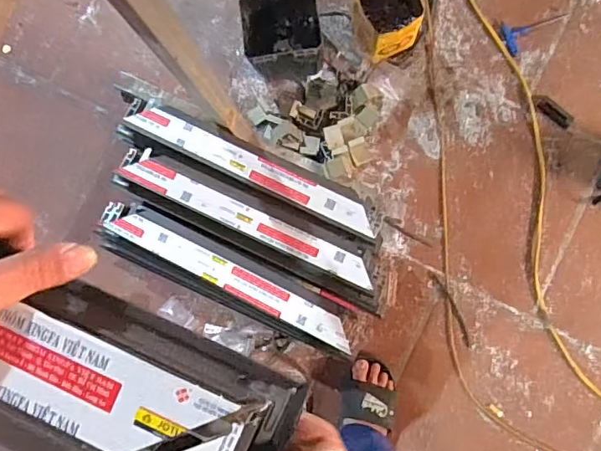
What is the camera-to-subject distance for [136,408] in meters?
0.286

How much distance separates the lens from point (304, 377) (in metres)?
1.166

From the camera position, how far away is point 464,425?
112.0 cm

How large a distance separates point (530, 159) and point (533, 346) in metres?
0.391

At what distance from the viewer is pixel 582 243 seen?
3.654 feet

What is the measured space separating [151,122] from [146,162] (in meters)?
0.079

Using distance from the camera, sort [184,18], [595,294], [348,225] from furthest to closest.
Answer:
[184,18]
[595,294]
[348,225]

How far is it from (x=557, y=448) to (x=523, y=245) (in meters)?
0.410

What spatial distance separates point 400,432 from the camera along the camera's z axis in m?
1.126

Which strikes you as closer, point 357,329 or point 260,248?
point 260,248

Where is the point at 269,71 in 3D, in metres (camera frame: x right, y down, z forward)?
(-0.071, -0.351, 1.211)

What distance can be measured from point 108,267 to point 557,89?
3.472 ft

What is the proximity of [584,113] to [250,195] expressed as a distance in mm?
737

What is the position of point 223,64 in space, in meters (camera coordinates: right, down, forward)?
(-0.179, -0.375, 1.242)

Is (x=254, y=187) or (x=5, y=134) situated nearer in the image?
(x=254, y=187)

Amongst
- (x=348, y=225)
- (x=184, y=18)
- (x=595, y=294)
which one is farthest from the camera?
(x=184, y=18)

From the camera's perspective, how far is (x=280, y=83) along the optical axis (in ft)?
3.949

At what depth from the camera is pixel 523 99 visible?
1147mm

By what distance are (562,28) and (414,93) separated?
0.350 m

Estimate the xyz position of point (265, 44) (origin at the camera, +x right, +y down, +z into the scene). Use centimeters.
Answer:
(-7.8, -40.7, 119.3)

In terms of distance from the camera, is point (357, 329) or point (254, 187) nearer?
point (254, 187)

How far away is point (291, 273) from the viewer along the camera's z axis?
1.000 metres

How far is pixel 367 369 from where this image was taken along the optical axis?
1102mm
